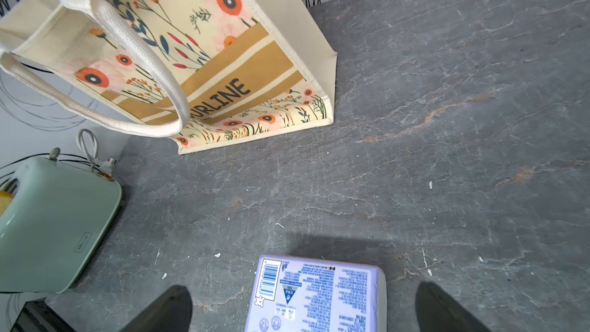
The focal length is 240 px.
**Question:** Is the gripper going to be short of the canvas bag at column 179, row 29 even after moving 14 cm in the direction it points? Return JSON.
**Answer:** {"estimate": true}

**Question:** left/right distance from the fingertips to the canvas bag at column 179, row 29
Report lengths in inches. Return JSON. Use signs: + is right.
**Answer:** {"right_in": -5.1}

